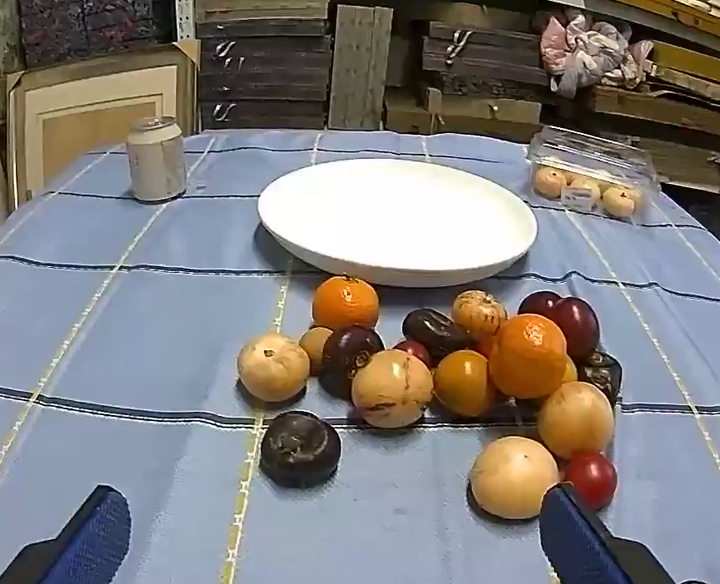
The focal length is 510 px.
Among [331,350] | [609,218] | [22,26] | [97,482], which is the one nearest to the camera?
[97,482]

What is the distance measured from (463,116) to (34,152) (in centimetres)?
132.7

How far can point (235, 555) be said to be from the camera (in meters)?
0.21

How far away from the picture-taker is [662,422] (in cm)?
30.0

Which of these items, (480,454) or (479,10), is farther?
(479,10)

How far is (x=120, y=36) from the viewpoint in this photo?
1.35m

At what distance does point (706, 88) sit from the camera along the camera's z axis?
125.6cm

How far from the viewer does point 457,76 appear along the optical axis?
1411mm

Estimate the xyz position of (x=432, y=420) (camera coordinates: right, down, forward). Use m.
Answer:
(0.044, 0.077, 0.299)

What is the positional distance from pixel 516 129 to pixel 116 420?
1471 millimetres

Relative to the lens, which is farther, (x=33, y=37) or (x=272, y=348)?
(x=33, y=37)

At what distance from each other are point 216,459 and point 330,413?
73 mm

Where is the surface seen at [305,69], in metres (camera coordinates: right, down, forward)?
(-0.153, -0.666, 1.420)

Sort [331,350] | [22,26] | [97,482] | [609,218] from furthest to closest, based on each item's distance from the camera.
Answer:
[22,26] > [609,218] > [331,350] > [97,482]

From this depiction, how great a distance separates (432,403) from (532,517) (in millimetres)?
98

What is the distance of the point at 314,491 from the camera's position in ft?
0.82

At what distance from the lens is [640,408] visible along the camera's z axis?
312 millimetres

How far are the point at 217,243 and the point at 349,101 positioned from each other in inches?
45.48

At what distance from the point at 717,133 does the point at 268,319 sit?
1.67m

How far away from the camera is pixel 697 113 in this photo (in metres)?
1.30

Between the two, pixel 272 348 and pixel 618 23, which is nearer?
pixel 272 348

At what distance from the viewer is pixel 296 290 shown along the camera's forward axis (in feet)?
1.33

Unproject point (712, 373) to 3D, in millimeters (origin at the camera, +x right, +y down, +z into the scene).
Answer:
(291, 59, 344)
